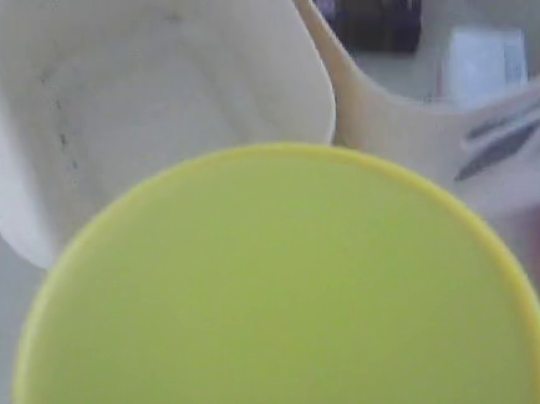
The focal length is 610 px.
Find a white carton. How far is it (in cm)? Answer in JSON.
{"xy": [482, 61], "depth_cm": 38.6}
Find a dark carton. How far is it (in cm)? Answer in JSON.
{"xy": [376, 22], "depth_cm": 45.4}
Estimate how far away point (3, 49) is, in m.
0.413
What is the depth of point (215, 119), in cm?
47.1
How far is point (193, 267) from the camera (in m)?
0.082
